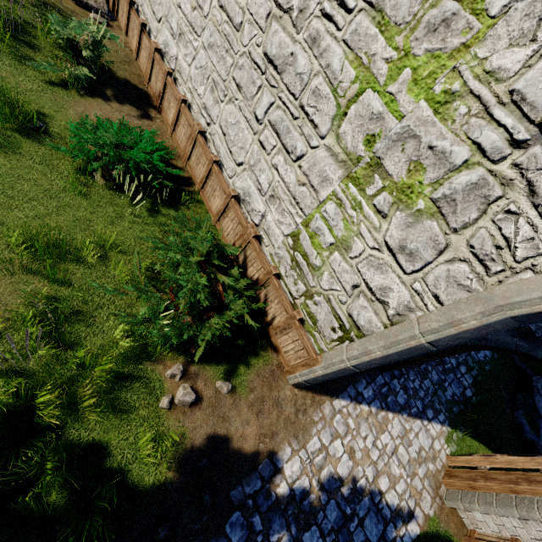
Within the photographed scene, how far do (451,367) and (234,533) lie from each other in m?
8.37

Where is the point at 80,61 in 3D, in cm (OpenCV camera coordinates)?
(-467, -515, 666)

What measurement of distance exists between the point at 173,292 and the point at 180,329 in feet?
2.08

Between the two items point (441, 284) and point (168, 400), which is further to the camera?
point (168, 400)

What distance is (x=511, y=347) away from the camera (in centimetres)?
487

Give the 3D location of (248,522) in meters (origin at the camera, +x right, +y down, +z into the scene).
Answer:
(-0.35, 3.90, 4.21)

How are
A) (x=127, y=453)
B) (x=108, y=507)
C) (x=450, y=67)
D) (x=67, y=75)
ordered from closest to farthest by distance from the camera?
(x=450, y=67) → (x=108, y=507) → (x=127, y=453) → (x=67, y=75)

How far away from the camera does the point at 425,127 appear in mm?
3240

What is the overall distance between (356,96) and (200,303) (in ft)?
13.1

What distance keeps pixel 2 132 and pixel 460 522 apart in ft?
42.0

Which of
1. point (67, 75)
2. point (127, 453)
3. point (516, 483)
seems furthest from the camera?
point (67, 75)

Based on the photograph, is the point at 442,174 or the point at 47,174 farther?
the point at 47,174

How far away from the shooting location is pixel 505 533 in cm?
578

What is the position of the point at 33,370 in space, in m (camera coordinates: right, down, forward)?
(-3.30, 1.38, 3.76)

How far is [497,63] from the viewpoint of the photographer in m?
2.69

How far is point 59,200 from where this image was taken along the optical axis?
5.08 m

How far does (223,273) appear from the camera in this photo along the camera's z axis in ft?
17.9

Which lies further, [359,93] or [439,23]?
[359,93]

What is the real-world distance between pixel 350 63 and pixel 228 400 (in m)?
5.69

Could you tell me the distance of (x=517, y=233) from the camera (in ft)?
9.27

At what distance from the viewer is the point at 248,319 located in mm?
5023

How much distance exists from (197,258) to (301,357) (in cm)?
281

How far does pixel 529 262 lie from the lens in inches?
110
